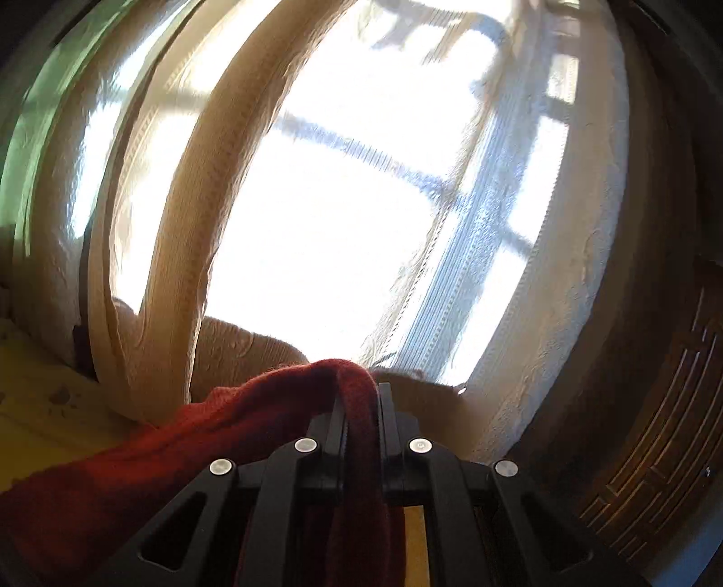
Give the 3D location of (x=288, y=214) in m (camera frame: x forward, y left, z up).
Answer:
(0.291, 0.088, 0.119)

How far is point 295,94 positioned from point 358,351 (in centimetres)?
33.4

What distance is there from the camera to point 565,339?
0.29 metres

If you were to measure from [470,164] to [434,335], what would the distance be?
242 mm

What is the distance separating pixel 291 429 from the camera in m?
0.12

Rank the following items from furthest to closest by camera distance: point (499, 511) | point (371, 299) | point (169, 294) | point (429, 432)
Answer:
1. point (429, 432)
2. point (371, 299)
3. point (169, 294)
4. point (499, 511)

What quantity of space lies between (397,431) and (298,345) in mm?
276

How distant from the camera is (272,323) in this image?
331mm

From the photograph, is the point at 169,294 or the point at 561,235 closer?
the point at 169,294

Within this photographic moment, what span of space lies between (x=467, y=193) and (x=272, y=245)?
25.2cm

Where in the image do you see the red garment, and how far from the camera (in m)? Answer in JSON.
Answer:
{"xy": [280, 406], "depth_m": 0.124}

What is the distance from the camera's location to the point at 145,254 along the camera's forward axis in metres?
0.21

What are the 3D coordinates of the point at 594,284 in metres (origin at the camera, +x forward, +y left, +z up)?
(0.266, -0.293, 0.045)

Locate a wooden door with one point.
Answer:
[668, 451]

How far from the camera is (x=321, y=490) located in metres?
0.06

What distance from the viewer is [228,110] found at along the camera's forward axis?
0.16m

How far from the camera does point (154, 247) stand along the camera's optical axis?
19.7 centimetres

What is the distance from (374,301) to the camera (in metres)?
0.35

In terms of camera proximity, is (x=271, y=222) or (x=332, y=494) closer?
(x=332, y=494)
